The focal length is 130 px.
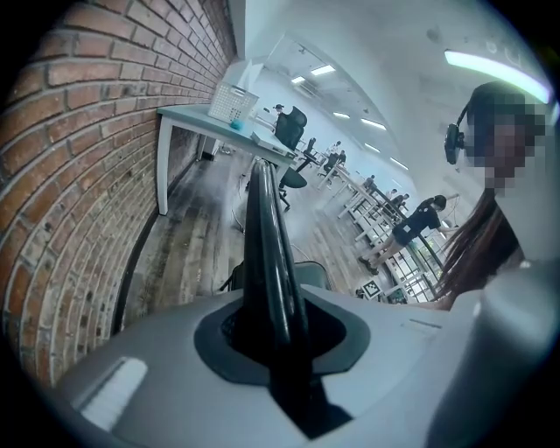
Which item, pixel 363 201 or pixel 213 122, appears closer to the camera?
pixel 213 122

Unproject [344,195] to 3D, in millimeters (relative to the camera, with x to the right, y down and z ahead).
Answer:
(2242, -822, 4241)

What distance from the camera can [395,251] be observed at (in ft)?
5.371

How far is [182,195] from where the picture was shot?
105.9cm

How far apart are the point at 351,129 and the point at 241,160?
4614 mm

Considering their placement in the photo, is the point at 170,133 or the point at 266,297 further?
the point at 170,133

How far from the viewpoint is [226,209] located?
1.244 metres

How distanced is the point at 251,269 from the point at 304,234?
5.225ft

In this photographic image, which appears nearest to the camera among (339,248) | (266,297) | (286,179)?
(266,297)

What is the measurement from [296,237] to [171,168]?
1.407 meters

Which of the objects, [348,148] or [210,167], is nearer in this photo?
[210,167]

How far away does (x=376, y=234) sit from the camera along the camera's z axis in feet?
8.804

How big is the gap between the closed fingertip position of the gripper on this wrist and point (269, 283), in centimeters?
3.5

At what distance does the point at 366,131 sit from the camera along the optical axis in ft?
12.770

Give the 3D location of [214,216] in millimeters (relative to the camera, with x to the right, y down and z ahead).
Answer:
(-576, -25, 1111)

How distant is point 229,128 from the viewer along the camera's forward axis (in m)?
0.583

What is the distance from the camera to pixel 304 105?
156.83 inches

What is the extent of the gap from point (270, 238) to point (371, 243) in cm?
336.7

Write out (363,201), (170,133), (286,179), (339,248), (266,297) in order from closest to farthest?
(266,297), (170,133), (286,179), (339,248), (363,201)

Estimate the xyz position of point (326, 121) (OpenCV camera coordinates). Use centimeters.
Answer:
(181.8, -376.1, 419.8)

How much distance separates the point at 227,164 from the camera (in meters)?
1.907

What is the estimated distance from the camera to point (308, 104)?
12.868 feet

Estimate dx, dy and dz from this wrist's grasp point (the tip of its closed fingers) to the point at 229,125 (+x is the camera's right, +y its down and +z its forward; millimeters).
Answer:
(-285, -580, 513)

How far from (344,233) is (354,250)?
38.8 centimetres

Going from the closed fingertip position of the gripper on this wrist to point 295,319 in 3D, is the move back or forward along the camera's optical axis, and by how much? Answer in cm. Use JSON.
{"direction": "back", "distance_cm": 3.7}

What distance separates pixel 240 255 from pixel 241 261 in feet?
0.175

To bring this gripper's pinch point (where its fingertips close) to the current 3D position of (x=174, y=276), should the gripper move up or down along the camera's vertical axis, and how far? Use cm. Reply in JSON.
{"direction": "down", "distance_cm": 29.1}
